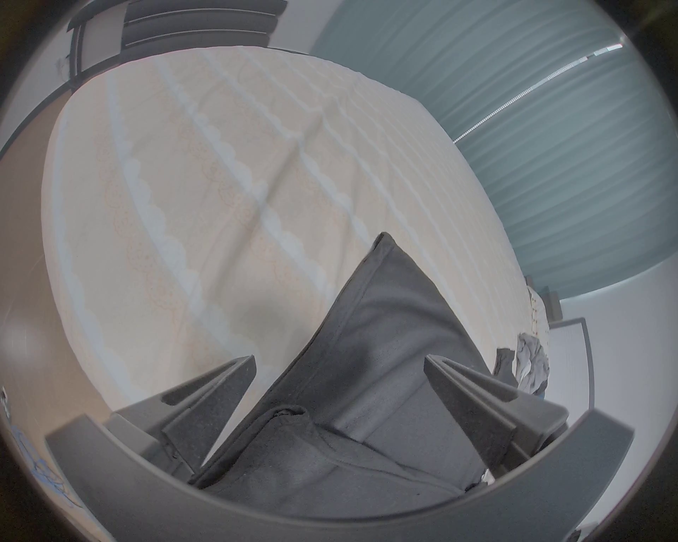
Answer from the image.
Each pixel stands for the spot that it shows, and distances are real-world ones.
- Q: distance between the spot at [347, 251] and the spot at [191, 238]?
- Straight line: 12.5 cm.
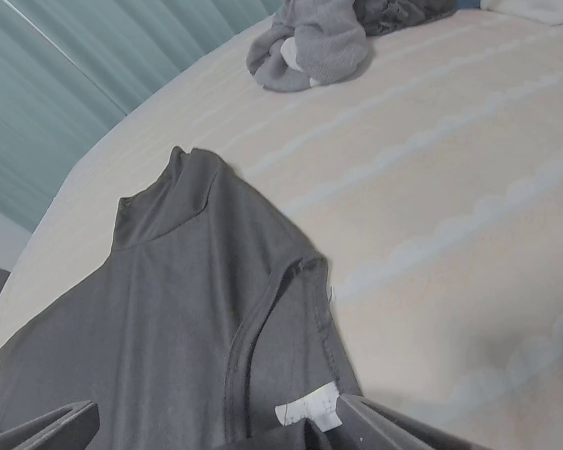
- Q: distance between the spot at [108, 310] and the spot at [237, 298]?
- Straight line: 15.5 cm.
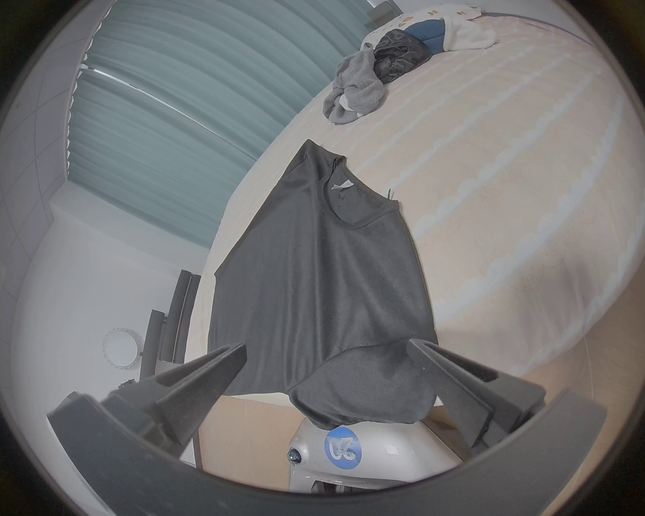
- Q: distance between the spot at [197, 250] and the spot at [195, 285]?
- Straight line: 57.9 cm.
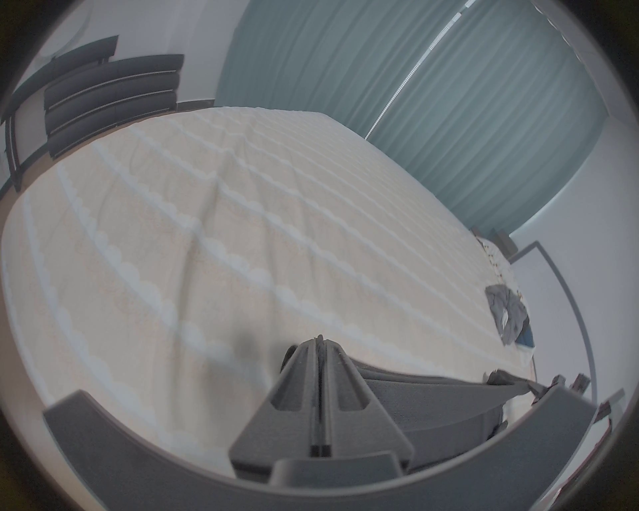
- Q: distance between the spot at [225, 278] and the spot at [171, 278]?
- Straight line: 4.8 cm.
